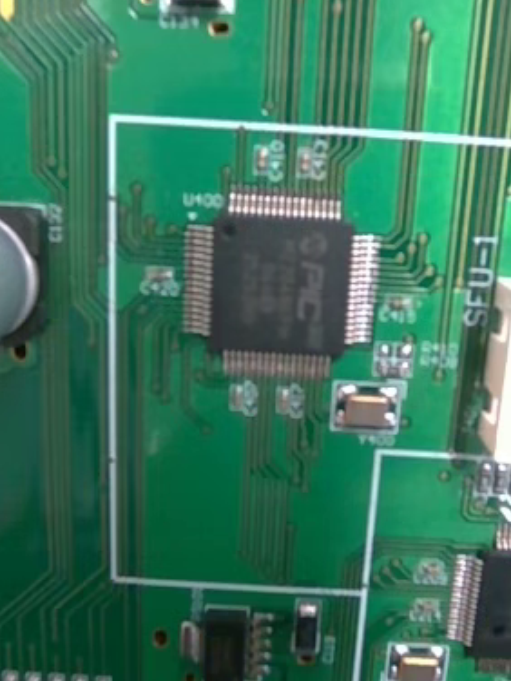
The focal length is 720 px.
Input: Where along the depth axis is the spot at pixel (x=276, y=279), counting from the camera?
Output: I'd say 5.1 cm.
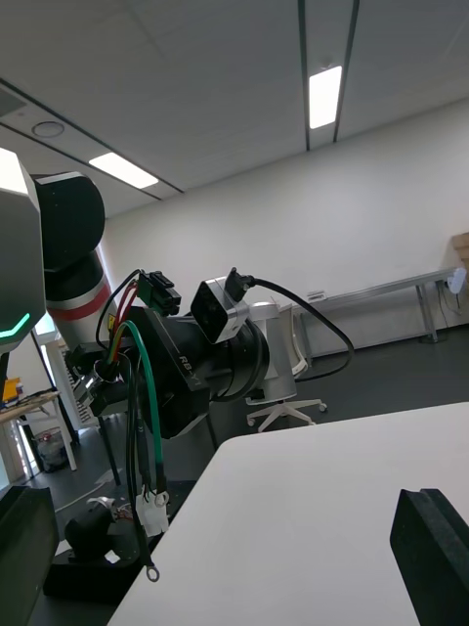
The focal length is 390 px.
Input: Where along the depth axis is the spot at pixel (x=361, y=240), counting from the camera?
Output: I'd say 472.0 cm.
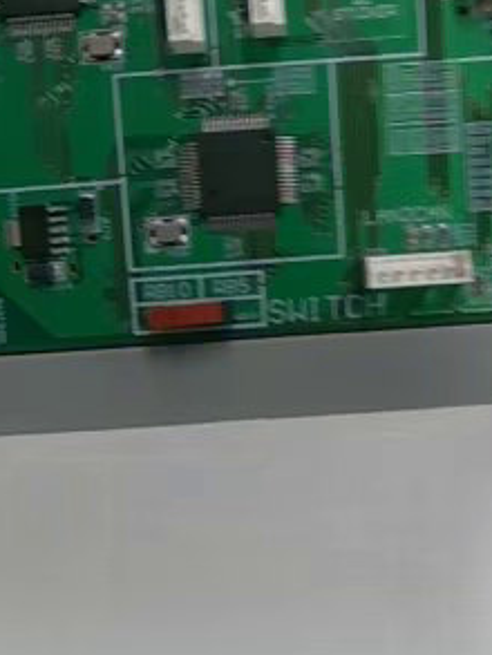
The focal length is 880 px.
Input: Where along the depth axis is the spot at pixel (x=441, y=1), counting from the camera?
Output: I'd say 10.6 cm.
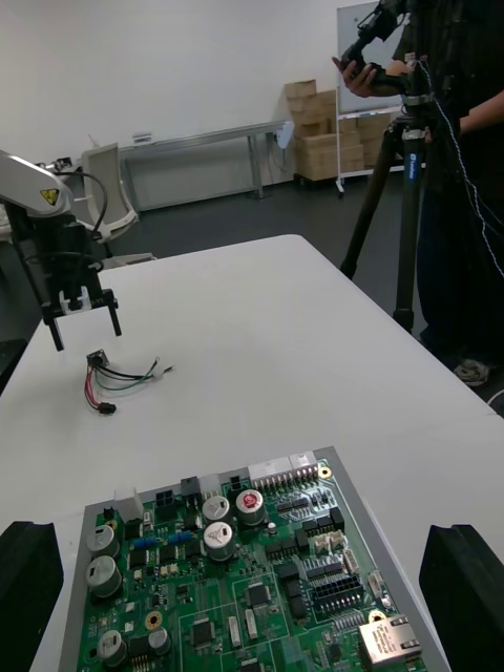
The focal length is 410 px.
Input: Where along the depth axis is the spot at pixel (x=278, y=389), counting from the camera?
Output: I'd say 61.8 cm.
